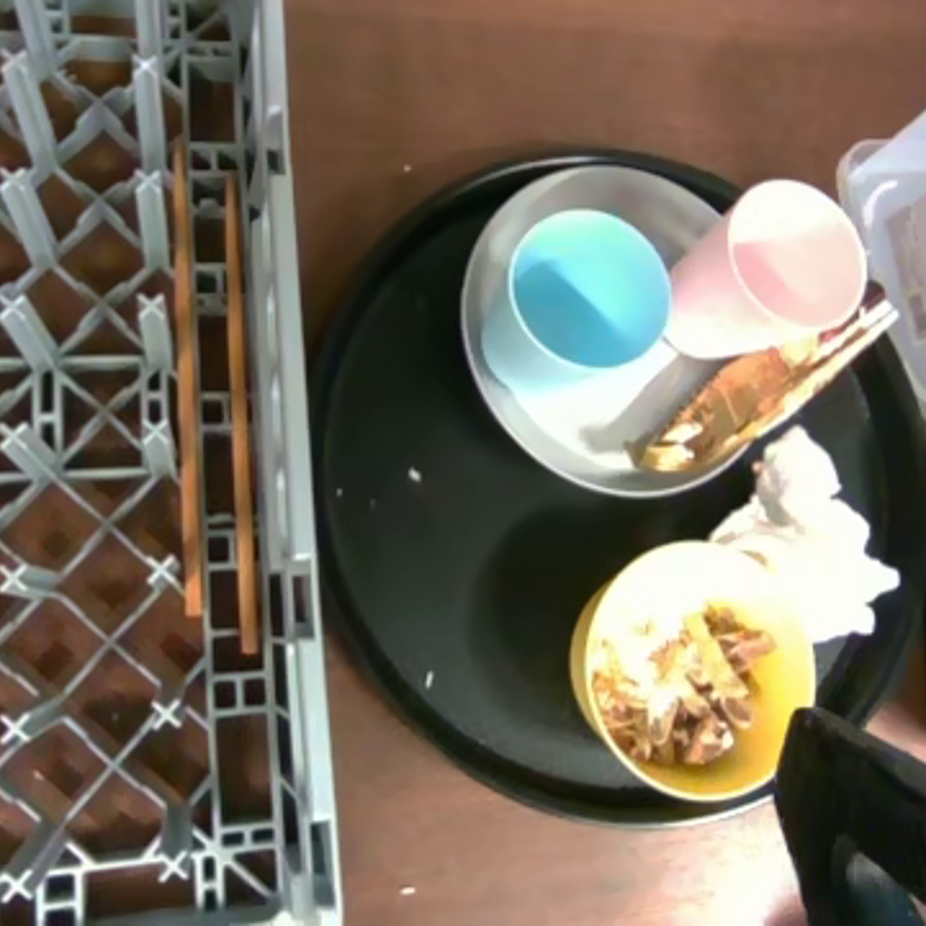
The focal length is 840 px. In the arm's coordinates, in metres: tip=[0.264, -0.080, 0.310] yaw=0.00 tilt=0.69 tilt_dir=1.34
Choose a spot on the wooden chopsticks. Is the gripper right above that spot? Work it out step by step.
Wooden chopsticks: at (237, 387)
Where the gripper would land: (247, 673)
Error right in the image ≈ -0.011 m
Error up in the image ≈ 0.135 m
Image right, in the arm's axes = (cos(yaw), sin(yaw)) = (cos(0.00), sin(0.00)) = (1.000, 0.000)
Image up, in the arm's axes = (-sin(yaw), cos(yaw)) = (0.000, 1.000)
Move = error right · image right + error up · image up = -0.011 · (1.000, 0.000) + 0.135 · (0.000, 1.000) = (-0.011, 0.135) m
Goal = tip + move = (0.264, -0.080) + (-0.011, 0.135) = (0.253, 0.055) m
Distance to move = √((-0.011)² + 0.135²) = 0.135 m
Lined up (within 0.02 m)? 0.135 ≥ 0.02, so no
